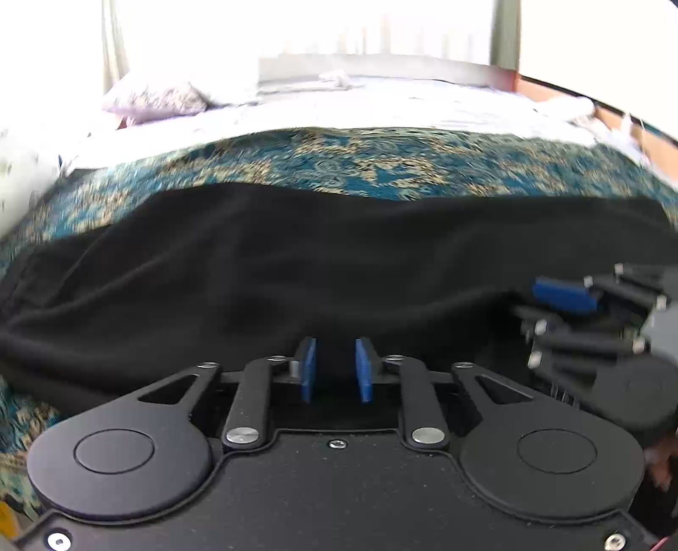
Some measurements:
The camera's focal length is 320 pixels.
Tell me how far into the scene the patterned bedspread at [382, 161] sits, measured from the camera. about 44.2 cm
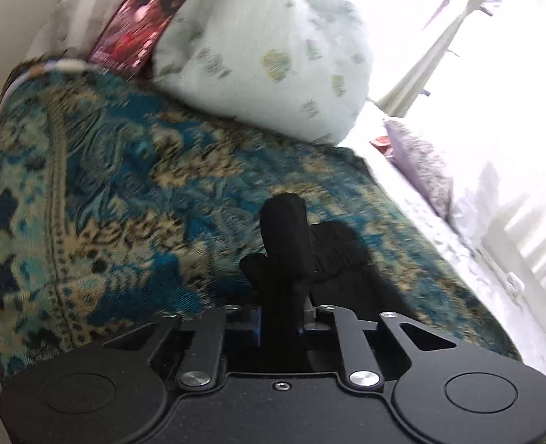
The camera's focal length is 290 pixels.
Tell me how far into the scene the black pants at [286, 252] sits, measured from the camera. about 11.4 cm
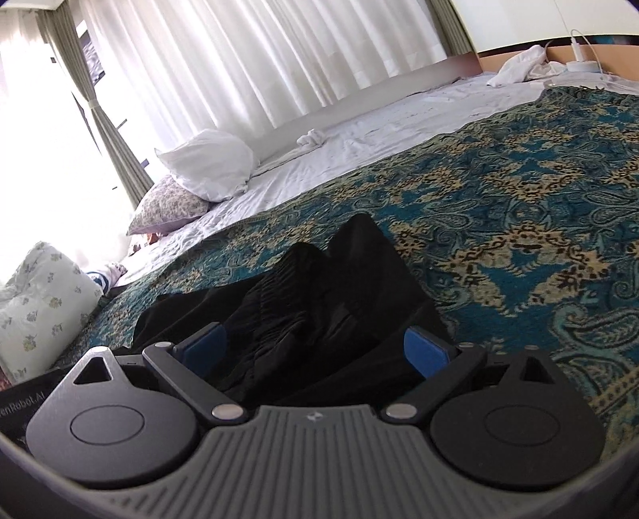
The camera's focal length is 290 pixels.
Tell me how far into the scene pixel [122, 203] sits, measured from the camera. about 165.8 cm
